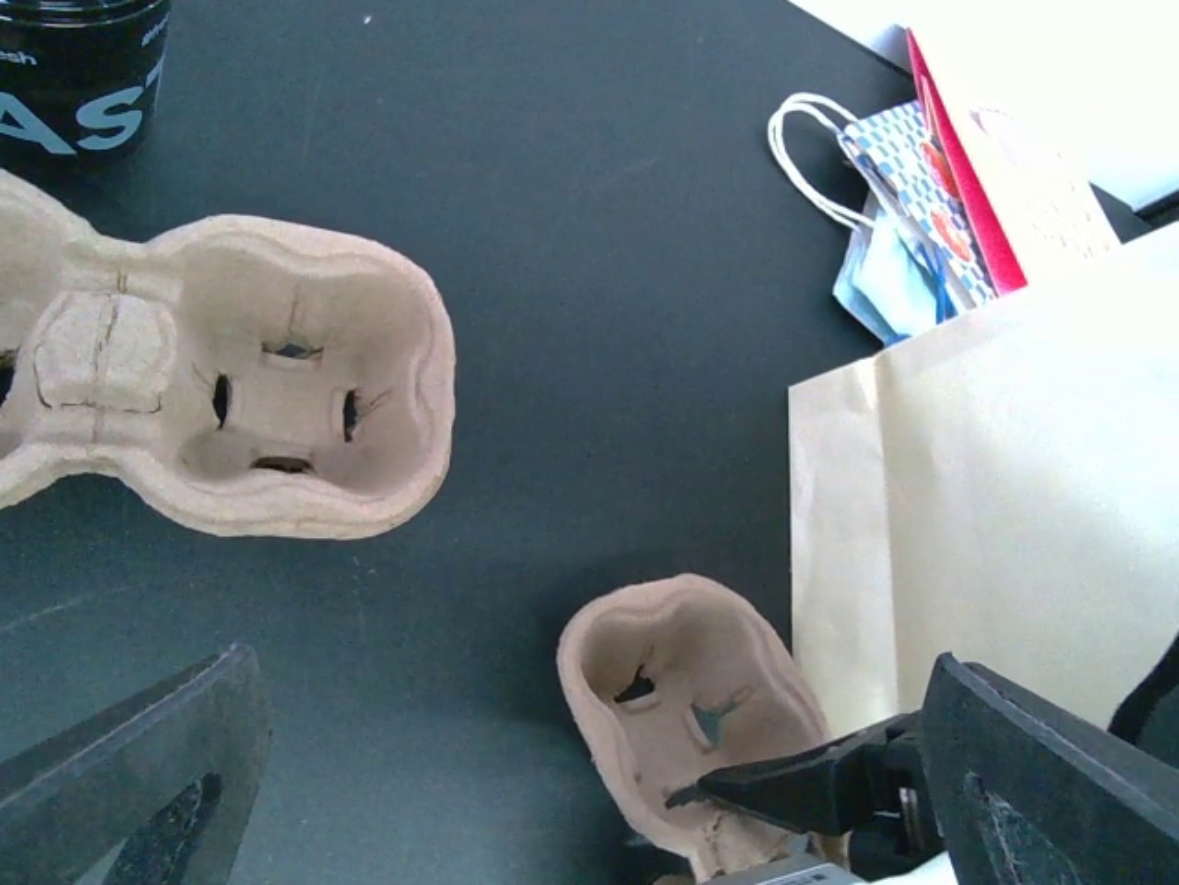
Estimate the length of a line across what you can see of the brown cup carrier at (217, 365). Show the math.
Physical size ~ 10.4 cm
Edge pixels: (197, 527), (237, 217)
Apparent size = sqrt((237 - 197)**2 + (527 - 217)**2) = 313 px
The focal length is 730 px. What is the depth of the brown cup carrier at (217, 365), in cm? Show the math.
Distance from the camera = focal length * physical size / apparent size = 730 * 10.4 / 313 = 24.3 cm
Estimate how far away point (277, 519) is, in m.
0.23
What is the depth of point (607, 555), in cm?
33.7
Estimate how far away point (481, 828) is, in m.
0.28
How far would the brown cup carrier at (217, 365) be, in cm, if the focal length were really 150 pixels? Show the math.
Distance from the camera = focal length * physical size / apparent size = 150 * 10.4 / 313 = 5.0 cm
